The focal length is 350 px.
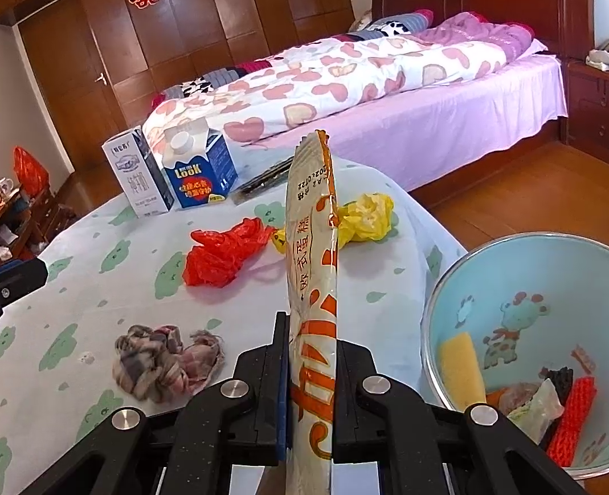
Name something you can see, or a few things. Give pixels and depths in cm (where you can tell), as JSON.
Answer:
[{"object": "wrapper", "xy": [314, 258], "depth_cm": 9.3}, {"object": "desk", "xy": [35, 326], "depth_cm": 33.2}, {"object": "rag", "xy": [166, 360]}, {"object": "bin", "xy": [553, 252], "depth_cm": 27.0}]

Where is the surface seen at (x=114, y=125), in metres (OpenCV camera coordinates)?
(-2.095, -1.328, 3.303)

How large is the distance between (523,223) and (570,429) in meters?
1.112

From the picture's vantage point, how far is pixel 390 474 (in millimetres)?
53

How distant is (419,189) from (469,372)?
1128 mm

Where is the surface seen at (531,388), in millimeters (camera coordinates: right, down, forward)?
(260, 164, 318)

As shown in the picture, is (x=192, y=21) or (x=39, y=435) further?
(x=192, y=21)

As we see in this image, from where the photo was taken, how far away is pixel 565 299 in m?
0.283

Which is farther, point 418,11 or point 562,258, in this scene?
point 418,11

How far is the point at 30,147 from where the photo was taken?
2607mm

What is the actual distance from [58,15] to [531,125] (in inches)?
168.81

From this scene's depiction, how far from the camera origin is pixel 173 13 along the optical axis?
264.0 cm

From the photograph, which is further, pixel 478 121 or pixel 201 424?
pixel 478 121

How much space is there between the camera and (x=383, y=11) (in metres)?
2.488

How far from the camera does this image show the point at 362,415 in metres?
0.073

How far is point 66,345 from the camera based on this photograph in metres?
0.297

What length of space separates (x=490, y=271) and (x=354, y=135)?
33.67 inches

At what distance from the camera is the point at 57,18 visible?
96.29 inches
